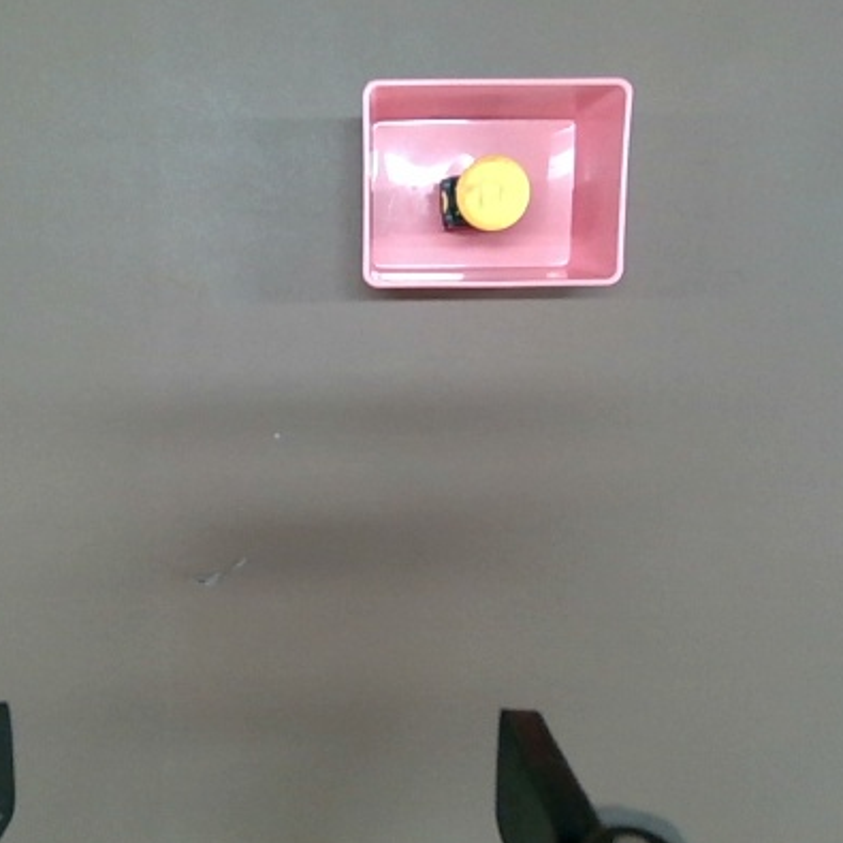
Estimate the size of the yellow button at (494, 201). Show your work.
Physical size ≈ 3.8 cm
Edges: (494, 156), (494, 229)
Size in the image = 229 - 156 = 73 px
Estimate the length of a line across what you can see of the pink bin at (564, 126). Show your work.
Physical size ≈ 15.2 cm
Edges: (366, 183), (624, 183)
Size in the image = 624 - 366 = 258 px
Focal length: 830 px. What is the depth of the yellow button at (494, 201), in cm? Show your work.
Distance = focal length * physical size / size in the image = 830 * 3.8 / 73 = 43.2 cm
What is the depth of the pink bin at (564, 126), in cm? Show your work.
Distance = focal length * physical size / size in the image = 830 * 15.2 / 258 = 48.9 cm
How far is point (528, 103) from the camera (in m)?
0.479
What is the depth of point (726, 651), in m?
0.580
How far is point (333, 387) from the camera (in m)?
0.541
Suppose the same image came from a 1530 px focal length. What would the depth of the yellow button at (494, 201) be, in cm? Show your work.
Distance = focal length * physical size / size in the image = 1530 * 3.8 / 73 = 79.6 cm
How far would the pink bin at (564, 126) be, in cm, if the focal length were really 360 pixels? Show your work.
Distance = focal length * physical size / size in the image = 360 * 15.2 / 258 = 21.2 cm
